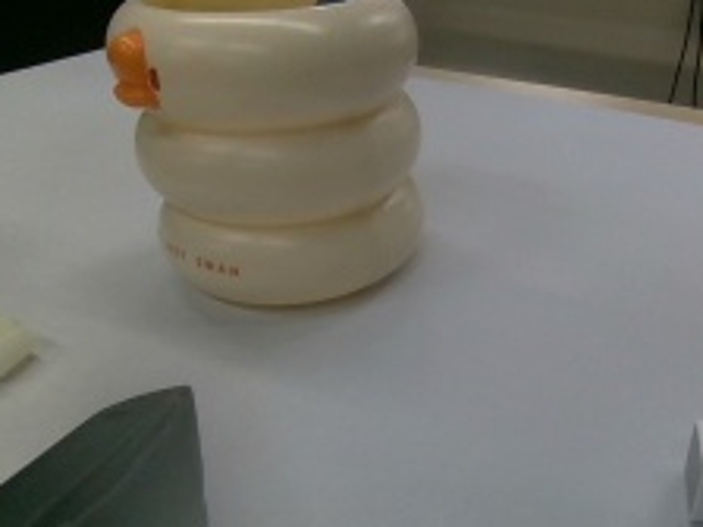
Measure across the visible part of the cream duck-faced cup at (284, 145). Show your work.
Real span ~ 9.5 cm
Edge pixels: (136, 150), (418, 141)
Span in pixels = sqrt((418 - 136)**2 + (150 - 141)**2) = 282 px
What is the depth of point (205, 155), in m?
0.21
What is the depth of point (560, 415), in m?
0.20
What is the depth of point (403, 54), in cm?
22.2
